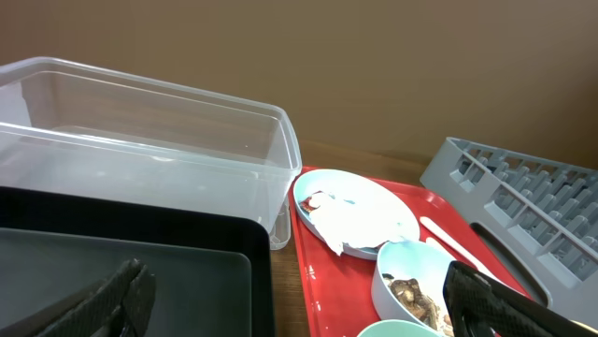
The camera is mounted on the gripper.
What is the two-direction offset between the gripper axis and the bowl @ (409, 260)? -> right 0.128 metres; down 0.177 metres
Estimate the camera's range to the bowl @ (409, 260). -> 0.351 metres
